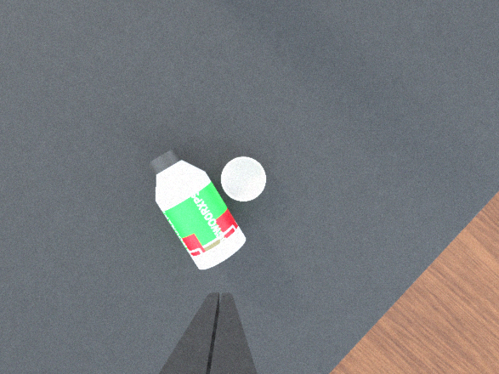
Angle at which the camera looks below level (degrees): 81
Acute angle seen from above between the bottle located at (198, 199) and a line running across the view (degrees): 59
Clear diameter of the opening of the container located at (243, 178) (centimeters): 4
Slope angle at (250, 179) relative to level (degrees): 0
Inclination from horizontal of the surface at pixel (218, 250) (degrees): 7
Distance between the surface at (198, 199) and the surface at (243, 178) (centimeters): 6
